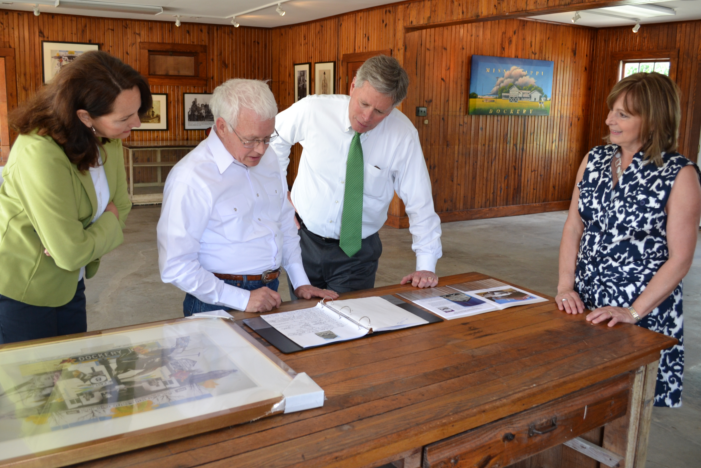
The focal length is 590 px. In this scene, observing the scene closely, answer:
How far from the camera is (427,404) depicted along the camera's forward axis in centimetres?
135

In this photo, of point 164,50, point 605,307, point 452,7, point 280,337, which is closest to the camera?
point 280,337

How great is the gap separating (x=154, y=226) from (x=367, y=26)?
161 inches

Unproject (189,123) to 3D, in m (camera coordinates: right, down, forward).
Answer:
(-2.87, -1.98, 10.42)

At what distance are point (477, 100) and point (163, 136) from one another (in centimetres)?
543

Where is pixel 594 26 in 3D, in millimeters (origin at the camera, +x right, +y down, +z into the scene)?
(3966, -3358, 9463)

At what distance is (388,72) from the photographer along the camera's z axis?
2.29 m

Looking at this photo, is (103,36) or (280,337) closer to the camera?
(280,337)

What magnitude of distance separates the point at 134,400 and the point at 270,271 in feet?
2.99

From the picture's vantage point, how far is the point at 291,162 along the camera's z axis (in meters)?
11.0

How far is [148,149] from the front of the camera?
31.1 feet

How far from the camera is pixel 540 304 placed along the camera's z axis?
215 centimetres

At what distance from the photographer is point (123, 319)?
4.41m

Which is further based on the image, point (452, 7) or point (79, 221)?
point (452, 7)

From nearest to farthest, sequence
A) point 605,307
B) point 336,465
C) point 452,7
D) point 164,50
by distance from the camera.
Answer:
1. point 336,465
2. point 605,307
3. point 452,7
4. point 164,50

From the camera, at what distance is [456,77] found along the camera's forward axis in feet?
27.1

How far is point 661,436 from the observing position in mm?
2996

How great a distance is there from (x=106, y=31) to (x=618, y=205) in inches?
376

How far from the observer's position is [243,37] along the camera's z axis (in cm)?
1065

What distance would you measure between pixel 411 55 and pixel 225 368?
6.93m

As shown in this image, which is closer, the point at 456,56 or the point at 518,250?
the point at 518,250

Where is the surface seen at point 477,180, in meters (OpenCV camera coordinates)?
(1.90, -0.80, 8.79)

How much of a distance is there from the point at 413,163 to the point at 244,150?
3.07ft
